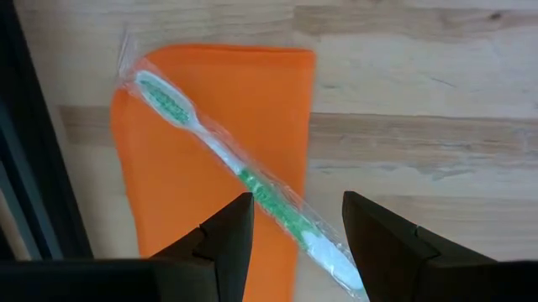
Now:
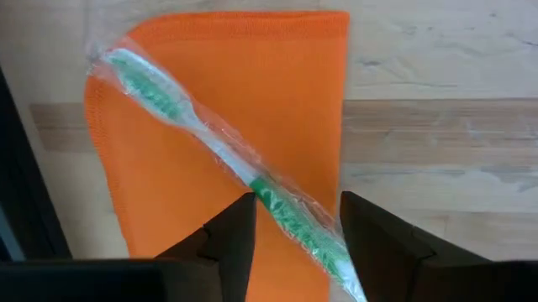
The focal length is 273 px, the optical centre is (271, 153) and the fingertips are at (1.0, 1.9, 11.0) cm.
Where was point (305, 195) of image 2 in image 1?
[279, 181]
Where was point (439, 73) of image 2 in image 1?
[376, 96]
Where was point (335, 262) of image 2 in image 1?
[302, 232]
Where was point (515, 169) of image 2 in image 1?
[430, 165]
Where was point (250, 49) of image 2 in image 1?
[242, 74]
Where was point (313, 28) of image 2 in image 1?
[289, 61]
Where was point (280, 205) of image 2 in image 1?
[261, 189]
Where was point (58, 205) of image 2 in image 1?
[77, 188]
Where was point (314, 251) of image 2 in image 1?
[286, 223]
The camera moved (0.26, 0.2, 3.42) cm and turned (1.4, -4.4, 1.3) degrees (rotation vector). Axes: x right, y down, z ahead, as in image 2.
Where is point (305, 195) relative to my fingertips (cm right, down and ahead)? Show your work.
Same point in image 1: (279, 181)
Lens distortion: small
Corrected for the turn = (279, 181) rotated by (-1.4, 4.4, -1.3) degrees = (301, 187)
Shift in y = 187 - 195 = -8 px, too small to triangulate
Depth ~ 11.0 cm
Right of the camera = (x - centre x) * depth / focal length = (305 - 271) * 11.0 / 273 = 1.4 cm
Down from the camera = (y - centre y) * depth / focal length = (195 - 153) * 11.0 / 273 = 1.7 cm
From the fingertips = (right, down, depth) - fingertips = (1.4, 1.7, 11.0) - (1.0, 1.9, 11.0) = (0.4, -0.2, 0.0) cm
Between the fingers? yes
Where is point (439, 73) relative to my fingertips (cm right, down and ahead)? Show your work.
Same point in image 1: (376, 96)
Lens distortion: small
Corrected for the turn = (376, 96) rotated by (-1.4, 4.4, -1.3) degrees = (399, 98)
Shift in x = 399 - 439 = -40 px
Pixels from centre = 399 - 271 = 128 px
Depth = (focal length * move right - pixels from centre * move ahead) / shift = (273 * 0.26 - 128 * 3.42) / (-40) = (70.98 - 437.76) / (-40) = -366.78 / (-40) = 9.2 cm
Right of the camera = (x - centre x) * depth / focal length = (439 - 271) * 9.2 / 273 = 5.7 cm
Down from the camera = (y - centre y) * depth / focal length = (73 - 153) * 9.2 / 273 = -2.7 cm
From the fingertips = (right, down, depth) - fingertips = (5.7, -2.7, 9.2) - (1.0, 1.9, 11.0) = (4.7, -4.6, -1.8) cm
Between the fingers? no
